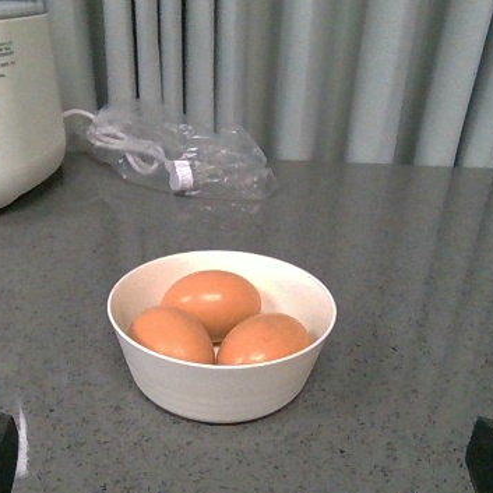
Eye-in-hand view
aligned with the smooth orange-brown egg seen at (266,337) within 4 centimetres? nope
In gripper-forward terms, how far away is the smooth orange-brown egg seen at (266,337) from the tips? Roughly 14.9 centimetres.
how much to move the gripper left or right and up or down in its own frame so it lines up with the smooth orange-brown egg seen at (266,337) 2.9 centimetres right, 7.6 centimetres down.
